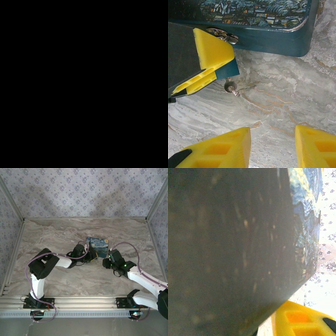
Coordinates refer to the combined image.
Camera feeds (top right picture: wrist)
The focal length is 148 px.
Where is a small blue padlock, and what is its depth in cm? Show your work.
Pixel: (228, 68)
Endpoints: (215, 72), (237, 66)
Size in the image = sqrt((237 - 215)^2 + (72 - 66)^2) = 23 px
True size: about 2.2 cm
Depth = focal length * true size / size in the image = 148 * 2.2 / 23 = 14.2 cm
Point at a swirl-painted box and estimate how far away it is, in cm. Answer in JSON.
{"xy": [263, 9], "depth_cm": 12.1}
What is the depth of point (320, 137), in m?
0.074
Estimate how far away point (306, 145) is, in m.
0.067
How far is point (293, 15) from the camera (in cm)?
11.3
